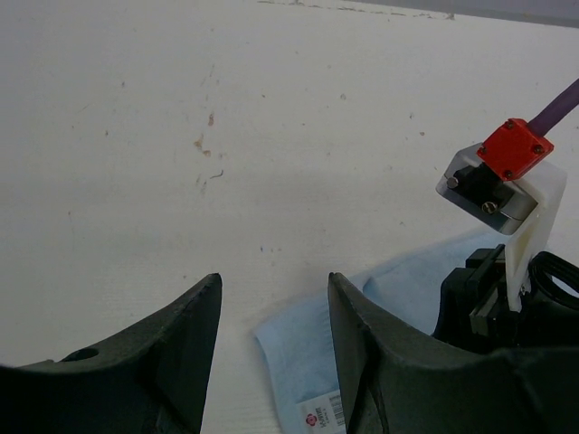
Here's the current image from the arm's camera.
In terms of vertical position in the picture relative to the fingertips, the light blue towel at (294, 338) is further down.
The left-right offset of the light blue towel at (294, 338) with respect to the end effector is 0.8 cm to the right.
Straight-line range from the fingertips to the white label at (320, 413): 22.1 cm.
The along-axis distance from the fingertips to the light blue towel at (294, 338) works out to 5.6 cm.
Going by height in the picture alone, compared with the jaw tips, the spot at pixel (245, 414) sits lower.
